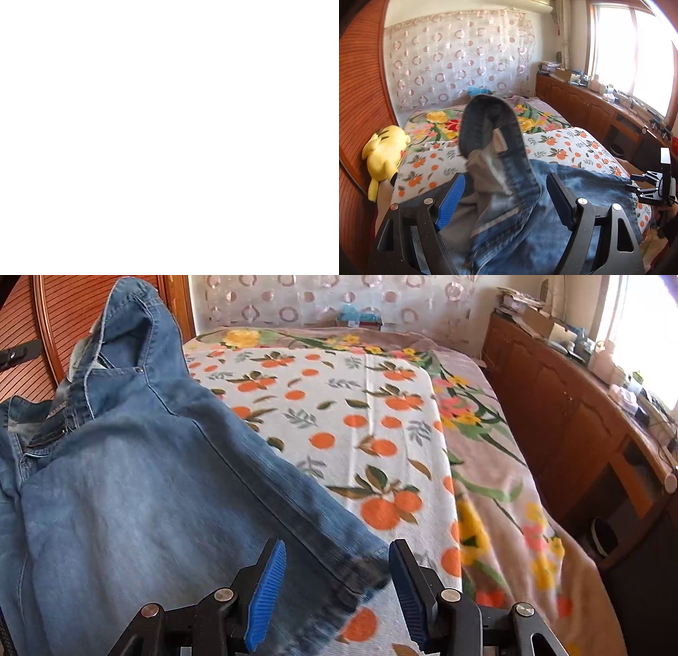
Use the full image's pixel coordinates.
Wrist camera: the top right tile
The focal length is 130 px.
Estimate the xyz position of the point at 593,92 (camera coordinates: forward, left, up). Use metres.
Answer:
(1.265, -1.075, 0.614)

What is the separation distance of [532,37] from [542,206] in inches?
88.87

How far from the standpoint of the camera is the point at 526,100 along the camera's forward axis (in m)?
1.43

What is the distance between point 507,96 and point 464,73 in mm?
769

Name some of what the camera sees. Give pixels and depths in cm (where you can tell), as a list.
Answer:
- yellow plush toy [385,152]
- ribbed wooden panel [357,105]
- orange-print bed cover [572,146]: 37.7 cm

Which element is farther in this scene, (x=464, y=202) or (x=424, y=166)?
(x=424, y=166)

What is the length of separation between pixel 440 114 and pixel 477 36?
4.206 feet

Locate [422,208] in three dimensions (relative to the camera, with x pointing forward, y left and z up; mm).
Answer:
(60, 50, -40)

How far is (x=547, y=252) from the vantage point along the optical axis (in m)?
0.14

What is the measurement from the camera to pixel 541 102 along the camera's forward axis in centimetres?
140.3

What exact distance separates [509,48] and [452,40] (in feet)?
2.71

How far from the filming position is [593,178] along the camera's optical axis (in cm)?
24.1

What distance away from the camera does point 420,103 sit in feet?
5.25

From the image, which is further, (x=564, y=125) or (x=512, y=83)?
(x=512, y=83)

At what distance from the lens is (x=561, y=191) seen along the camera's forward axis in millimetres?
81

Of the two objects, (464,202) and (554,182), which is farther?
(464,202)

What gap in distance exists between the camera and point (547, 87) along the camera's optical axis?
185.3 cm

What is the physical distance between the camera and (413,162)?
11.90 inches
